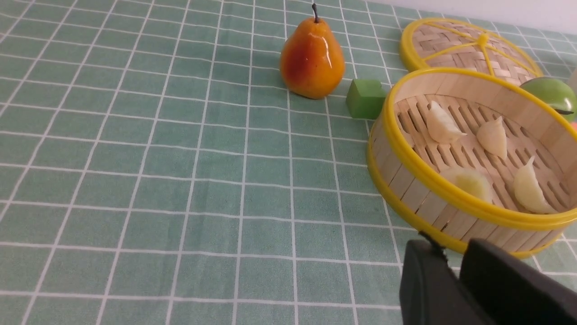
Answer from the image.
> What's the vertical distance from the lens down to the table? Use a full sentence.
The camera is 12.0in above the table.
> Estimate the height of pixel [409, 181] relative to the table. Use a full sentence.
Pixel [409, 181] is 1.6in above the table.
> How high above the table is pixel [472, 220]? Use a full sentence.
Relative to the table, the height of pixel [472, 220] is 1.8in.
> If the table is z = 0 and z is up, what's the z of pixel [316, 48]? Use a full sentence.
Measured up from the table, pixel [316, 48] is at 2.7in.
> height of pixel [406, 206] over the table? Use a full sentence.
Pixel [406, 206] is 0.6in above the table.
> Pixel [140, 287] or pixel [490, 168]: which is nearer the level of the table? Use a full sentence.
Of pixel [140, 287] and pixel [490, 168], pixel [140, 287] is lower.
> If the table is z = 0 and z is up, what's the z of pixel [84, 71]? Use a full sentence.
Measured up from the table, pixel [84, 71] is at 0.0in.
